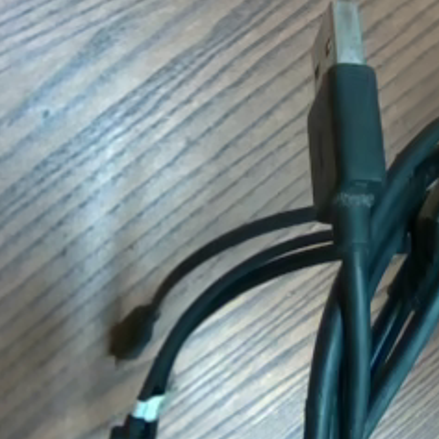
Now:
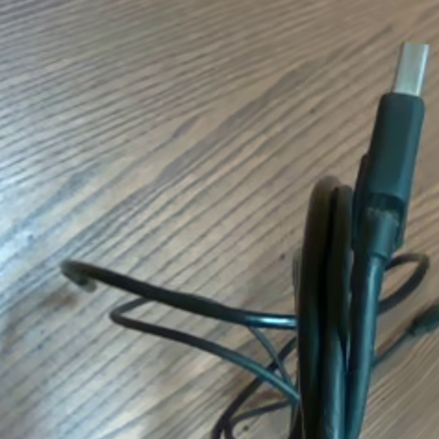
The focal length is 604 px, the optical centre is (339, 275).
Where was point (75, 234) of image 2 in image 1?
[102, 110]
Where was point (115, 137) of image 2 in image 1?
out of view
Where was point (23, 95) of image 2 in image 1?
out of view
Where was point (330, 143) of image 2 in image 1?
out of view
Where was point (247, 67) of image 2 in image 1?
out of view
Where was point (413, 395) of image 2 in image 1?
out of view
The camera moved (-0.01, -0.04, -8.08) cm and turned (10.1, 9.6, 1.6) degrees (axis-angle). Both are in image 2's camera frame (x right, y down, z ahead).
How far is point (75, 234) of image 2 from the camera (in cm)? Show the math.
Match in image 1: (102, 110)
Lens distortion: small
Without the rotation = (102, 110) rotated by (-10.1, -9.6, -1.6) degrees = (-18, 220)
Disparity in x = -18 - 75 = -93 px
Pixels from centre = -18 - 339 = -357 px
Depth = (focal length * move right - pixels from centre * move ahead) / disparity = (604 * (-0.01) - (-357) * (-8.08)) / (-93) = (-6.04 - 2884.56) / (-93) = -2890.6 / (-93) = 31.1 cm
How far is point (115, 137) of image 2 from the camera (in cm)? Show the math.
Match in image 1: out of view, so can't triangulate
Estimated depth ~ 33.3 cm
